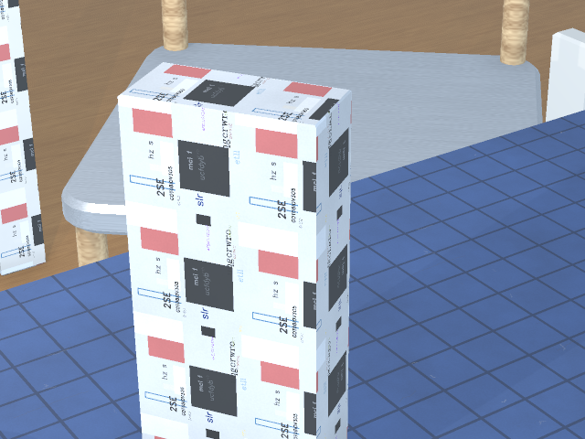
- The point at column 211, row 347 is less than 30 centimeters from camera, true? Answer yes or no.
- no
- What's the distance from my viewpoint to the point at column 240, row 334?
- The camera sees the point at column 240, row 334 at a depth of 59.8 centimeters.
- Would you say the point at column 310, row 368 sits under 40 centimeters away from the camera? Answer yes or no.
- no
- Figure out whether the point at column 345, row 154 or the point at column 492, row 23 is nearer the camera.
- Of the point at column 492, row 23 and the point at column 345, row 154, the one in front from the camera's view is the point at column 345, row 154.
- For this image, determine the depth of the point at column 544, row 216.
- From where the picture was taken, the point at column 544, row 216 is about 87.3 centimeters away.
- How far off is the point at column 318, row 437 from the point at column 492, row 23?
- Between the point at column 492, row 23 and the point at column 318, row 437, the distance is 246.9 centimeters.
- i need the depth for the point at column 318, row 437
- The range from the camera to the point at column 318, row 437 is 61.0 centimeters.
